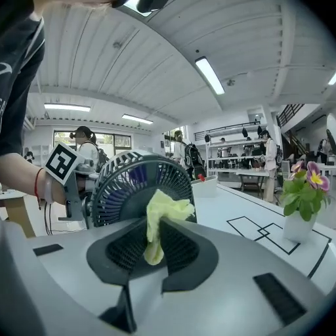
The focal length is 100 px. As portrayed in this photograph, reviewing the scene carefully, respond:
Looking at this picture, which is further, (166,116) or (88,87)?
(166,116)

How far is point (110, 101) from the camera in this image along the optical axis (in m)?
2.042

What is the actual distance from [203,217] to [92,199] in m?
0.295

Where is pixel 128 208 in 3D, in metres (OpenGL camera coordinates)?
(-0.044, -0.048, -0.103)

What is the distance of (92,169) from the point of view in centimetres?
19.8

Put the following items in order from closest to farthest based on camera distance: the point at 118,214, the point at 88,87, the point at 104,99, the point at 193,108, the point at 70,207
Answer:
the point at 118,214, the point at 70,207, the point at 88,87, the point at 104,99, the point at 193,108

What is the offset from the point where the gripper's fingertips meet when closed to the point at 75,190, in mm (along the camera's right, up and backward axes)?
(-147, 11, -29)

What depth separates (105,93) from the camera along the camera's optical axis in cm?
187.5

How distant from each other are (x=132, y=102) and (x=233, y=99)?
320.0 cm

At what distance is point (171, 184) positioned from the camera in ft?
0.420

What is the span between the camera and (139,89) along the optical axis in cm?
206.6

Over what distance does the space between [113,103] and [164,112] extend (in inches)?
74.39

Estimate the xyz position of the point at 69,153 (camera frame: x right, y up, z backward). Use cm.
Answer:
(-17.5, 2.7, -12.7)

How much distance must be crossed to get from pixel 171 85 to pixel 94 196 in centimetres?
286.8

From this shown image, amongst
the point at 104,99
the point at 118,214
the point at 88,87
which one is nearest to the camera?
the point at 118,214

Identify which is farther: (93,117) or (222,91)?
(93,117)

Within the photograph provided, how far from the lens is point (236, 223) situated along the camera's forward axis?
8.65 inches

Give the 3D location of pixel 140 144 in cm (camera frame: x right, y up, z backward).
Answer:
(-142.4, 127.9, -502.2)

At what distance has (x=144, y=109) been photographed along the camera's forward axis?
9.639 feet

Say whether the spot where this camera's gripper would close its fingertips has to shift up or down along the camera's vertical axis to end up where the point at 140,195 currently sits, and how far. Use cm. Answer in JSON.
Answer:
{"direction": "up", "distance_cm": 2.2}

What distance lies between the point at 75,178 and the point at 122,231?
145 millimetres

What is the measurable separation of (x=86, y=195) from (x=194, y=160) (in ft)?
5.375

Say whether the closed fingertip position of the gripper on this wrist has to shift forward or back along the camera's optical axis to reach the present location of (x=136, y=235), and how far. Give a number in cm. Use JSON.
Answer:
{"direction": "back", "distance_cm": 2.2}

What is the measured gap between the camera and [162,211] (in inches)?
4.07

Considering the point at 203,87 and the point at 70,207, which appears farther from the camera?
the point at 203,87

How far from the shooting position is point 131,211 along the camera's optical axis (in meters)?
0.104

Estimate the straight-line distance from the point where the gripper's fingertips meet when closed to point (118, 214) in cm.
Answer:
3.5
